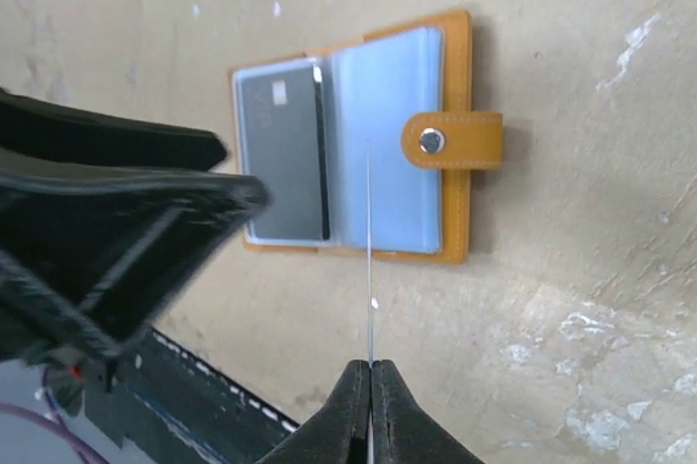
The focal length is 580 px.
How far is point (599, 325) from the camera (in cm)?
23.0
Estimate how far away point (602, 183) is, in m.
0.219
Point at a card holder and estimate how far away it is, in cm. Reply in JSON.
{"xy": [392, 103], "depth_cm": 25.3}
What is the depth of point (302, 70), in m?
0.282
